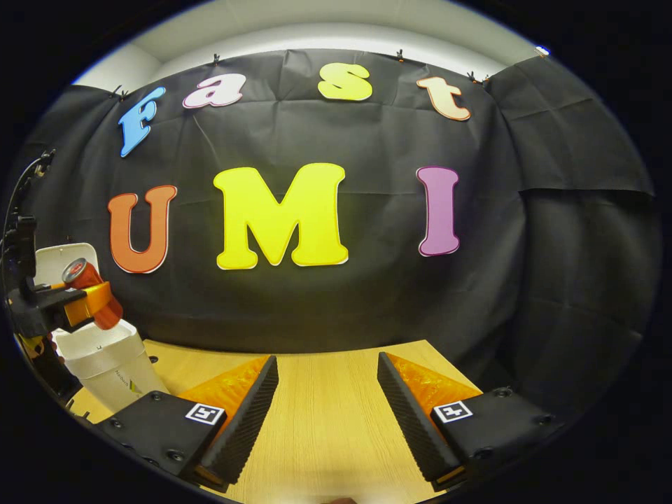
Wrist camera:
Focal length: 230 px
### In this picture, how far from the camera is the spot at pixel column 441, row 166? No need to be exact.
About 0.62m.

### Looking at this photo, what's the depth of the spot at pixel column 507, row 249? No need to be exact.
0.69m, roughly.

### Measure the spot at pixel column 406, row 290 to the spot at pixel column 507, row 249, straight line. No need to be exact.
~0.48m

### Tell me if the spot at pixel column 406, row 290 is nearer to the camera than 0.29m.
no

